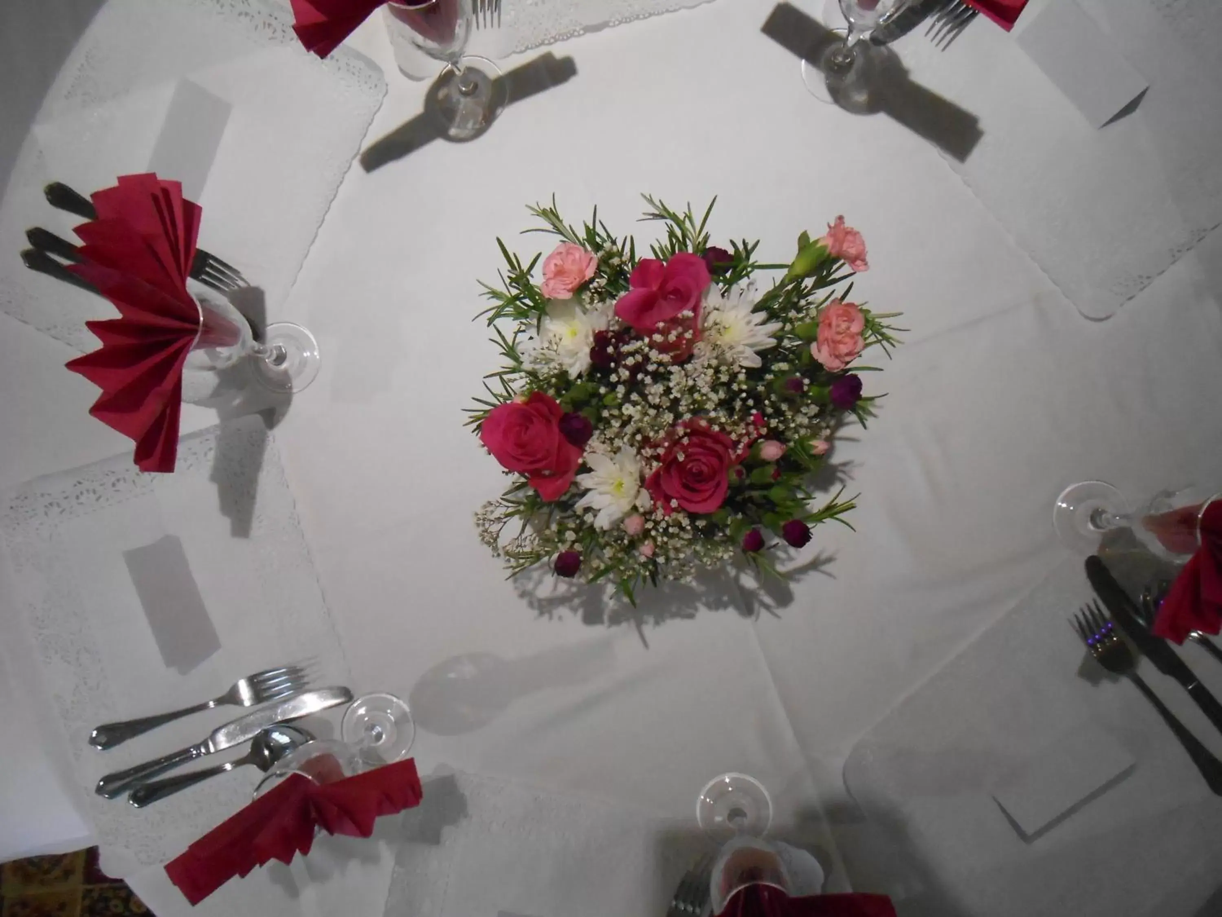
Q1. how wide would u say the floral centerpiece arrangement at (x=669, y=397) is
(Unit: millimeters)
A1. 323 millimetres

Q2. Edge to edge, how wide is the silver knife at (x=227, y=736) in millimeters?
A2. 18 millimetres

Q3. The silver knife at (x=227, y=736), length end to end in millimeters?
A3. 231 millimetres

